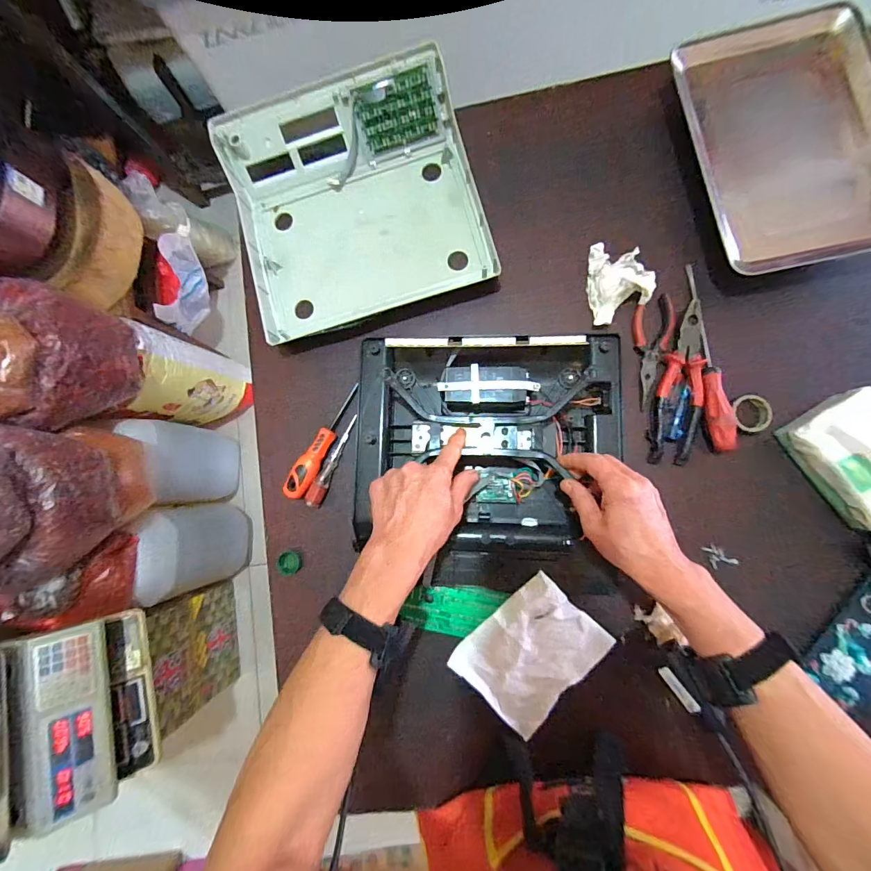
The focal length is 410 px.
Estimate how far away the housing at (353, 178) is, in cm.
58.9
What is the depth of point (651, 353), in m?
0.535
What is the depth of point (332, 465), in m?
0.566
